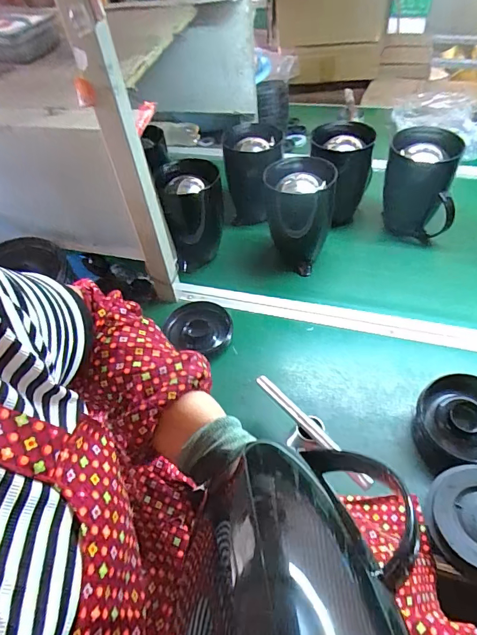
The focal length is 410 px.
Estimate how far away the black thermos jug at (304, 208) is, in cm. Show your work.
Edges: (301, 155), (301, 276)
Physical span ~ 23.7 cm
Apparent span = 276 - 155 = 121 px
Distance = focal length * physical span / apparent span = 410 * 23.7 / 121 = 80.3 cm
